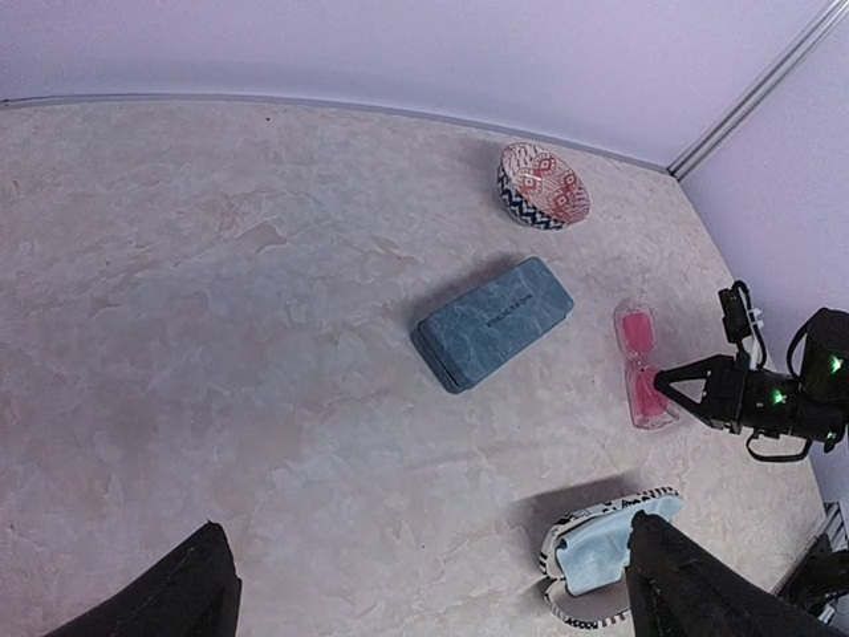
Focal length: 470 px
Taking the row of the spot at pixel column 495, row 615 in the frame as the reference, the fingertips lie above it.
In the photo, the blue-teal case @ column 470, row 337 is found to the right of the gripper.
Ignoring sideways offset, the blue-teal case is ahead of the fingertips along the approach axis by 26.6 centimeters.
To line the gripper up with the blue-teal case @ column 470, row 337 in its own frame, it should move 3.6 centimeters to the right and 9.0 centimeters down.
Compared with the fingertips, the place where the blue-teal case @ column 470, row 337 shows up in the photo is higher.
